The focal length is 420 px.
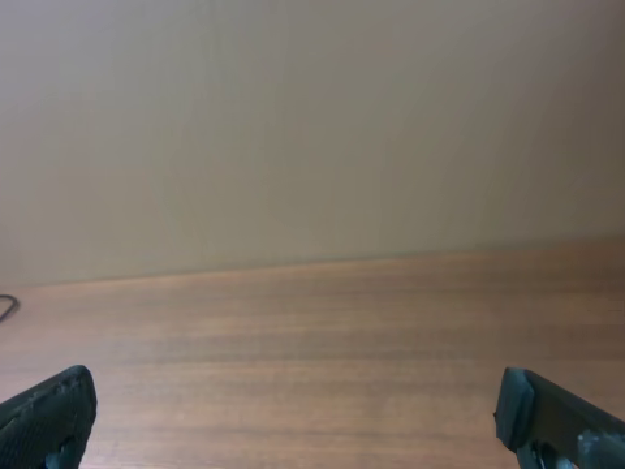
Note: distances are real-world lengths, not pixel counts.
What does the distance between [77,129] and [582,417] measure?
74.3 cm

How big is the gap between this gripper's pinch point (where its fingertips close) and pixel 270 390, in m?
0.371

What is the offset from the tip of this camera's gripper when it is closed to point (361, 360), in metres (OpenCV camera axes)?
(0.055, 0.102, 0.365)

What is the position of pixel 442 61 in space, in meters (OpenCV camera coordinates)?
(0.166, -0.221, 0.541)

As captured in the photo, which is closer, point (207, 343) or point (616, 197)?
point (207, 343)

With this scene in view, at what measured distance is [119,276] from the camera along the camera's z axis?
76.4cm

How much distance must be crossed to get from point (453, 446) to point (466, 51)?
0.451 metres

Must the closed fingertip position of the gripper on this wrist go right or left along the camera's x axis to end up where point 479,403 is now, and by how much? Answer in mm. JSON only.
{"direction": "right", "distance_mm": 153}

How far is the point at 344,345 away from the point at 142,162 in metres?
0.428

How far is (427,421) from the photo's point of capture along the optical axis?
0.373m

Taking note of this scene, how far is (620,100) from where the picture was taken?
1.738 ft

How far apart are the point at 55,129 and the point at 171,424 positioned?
0.507 meters

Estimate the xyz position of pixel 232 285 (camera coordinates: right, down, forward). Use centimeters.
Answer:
(-12.6, 8.1, 66.2)

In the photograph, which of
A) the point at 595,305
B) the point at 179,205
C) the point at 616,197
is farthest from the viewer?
the point at 179,205

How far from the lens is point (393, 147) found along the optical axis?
0.596 meters

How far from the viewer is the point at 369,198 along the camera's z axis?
0.632m

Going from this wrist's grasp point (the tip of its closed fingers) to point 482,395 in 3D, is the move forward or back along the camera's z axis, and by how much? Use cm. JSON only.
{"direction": "forward", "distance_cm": 29.4}

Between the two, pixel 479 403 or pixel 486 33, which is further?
pixel 486 33

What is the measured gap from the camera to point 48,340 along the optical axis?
604 mm

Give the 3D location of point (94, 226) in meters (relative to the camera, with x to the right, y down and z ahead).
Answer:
(-0.380, -0.015, 0.726)

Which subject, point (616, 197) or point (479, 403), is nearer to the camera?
point (479, 403)

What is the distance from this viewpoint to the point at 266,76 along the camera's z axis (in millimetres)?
580

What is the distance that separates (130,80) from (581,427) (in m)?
0.673

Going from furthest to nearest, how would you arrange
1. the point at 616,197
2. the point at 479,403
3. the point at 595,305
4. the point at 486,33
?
the point at 616,197 → the point at 486,33 → the point at 595,305 → the point at 479,403

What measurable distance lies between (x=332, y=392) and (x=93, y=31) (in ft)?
1.905

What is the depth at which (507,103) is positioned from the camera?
550 millimetres

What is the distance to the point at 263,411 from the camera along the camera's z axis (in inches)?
16.35
